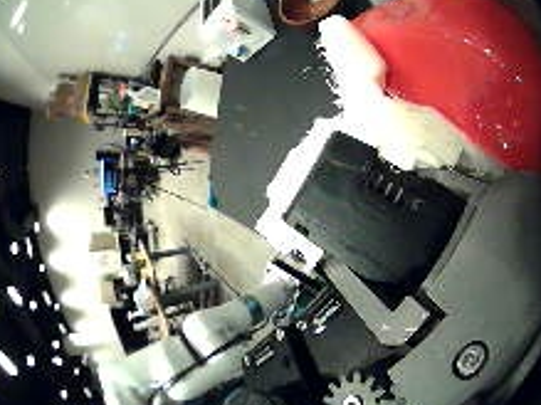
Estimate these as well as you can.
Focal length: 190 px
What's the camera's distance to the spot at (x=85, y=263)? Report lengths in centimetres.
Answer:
I'd say 362.8 centimetres.
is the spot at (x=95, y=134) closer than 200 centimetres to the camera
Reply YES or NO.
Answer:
NO
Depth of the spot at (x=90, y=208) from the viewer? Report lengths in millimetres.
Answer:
Estimated at 3740 millimetres.
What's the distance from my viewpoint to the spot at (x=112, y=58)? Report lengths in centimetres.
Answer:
About 87.8 centimetres.
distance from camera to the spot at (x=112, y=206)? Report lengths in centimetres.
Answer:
Depth: 421.5 centimetres.
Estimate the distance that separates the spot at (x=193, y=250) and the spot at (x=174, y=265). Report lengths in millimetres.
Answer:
Somewhere around 1031 millimetres.
